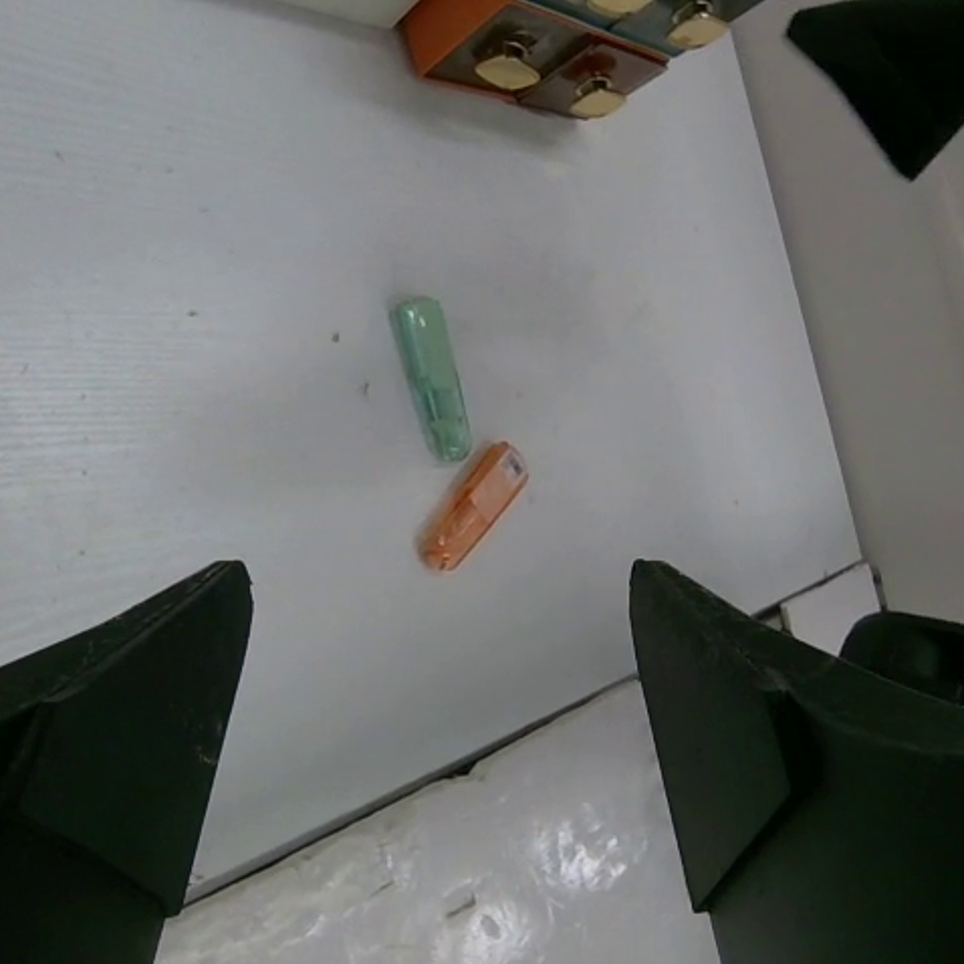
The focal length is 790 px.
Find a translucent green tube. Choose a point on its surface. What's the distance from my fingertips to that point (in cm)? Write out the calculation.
Where the fingertips would meet: pixel (434, 577), depth ≈ 14.9 cm
Translucent green tube: pixel (416, 319), depth ≈ 39.6 cm
Ahead = object depth − fingertip depth = 39.6 − 14.9 = 24.7 cm
Right of the fingertips ≈ -1.9 cm
Down from the fingertips ≈ -10.2 cm
Straight-line distance = √(ahead² + right² + down²) = √(24.7² + (-1.9)² + (-10.2)²) = 26.8 cm
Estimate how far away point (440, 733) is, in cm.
37.0
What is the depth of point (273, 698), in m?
0.314
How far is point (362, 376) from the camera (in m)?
0.377
